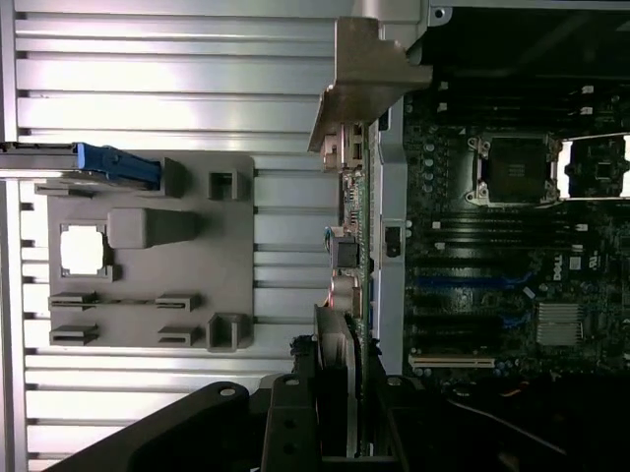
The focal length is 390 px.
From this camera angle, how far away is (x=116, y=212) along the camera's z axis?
271mm

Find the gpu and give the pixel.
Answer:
(351,246)

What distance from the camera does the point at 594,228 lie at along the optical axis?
1.314ft

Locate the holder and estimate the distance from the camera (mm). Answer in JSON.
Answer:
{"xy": [231, 275], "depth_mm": 416}

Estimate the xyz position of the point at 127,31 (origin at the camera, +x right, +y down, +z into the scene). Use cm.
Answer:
(-19.8, -22.2, 40.6)

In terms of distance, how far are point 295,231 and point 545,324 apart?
0.915ft

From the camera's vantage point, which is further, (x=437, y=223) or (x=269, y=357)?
(x=269, y=357)

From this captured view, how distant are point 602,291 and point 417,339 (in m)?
0.203

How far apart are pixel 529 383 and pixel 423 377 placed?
0.329 ft

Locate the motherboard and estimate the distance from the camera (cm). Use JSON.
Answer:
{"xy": [511, 246], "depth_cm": 39.9}

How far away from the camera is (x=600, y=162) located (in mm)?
396

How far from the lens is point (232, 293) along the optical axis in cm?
41.7

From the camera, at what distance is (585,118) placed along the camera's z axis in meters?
0.386

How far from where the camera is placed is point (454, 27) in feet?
0.894

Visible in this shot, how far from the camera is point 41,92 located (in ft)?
1.358

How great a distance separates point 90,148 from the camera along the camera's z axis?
0.252 meters

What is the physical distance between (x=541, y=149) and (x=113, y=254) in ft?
1.510

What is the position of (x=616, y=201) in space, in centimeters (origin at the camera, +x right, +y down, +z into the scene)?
(31.5, -4.1, 39.8)

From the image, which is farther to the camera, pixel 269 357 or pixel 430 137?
pixel 269 357
